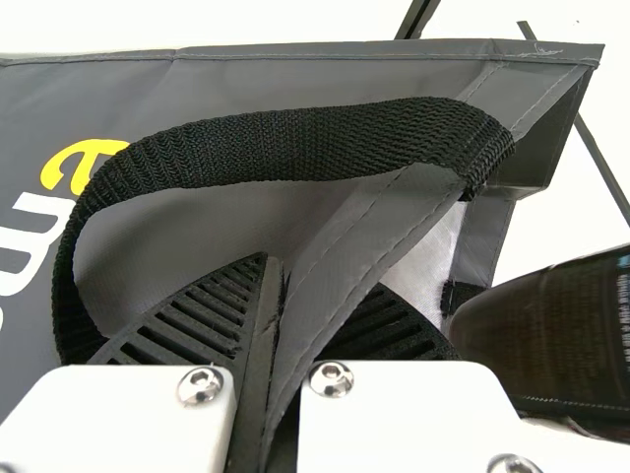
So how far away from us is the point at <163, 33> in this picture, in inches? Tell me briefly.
About 13.1 inches.
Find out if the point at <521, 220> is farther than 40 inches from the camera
no
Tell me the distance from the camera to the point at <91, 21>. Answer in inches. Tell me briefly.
It's 12.1 inches away.
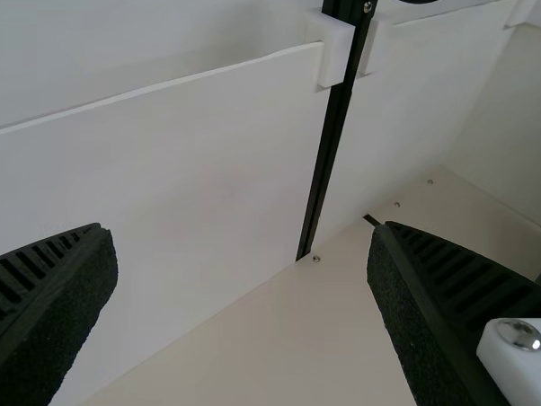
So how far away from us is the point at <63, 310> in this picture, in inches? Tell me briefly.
About 3.3 inches.
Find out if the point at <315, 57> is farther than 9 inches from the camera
yes
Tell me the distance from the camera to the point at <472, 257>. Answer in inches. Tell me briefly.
It's 3.6 inches away.
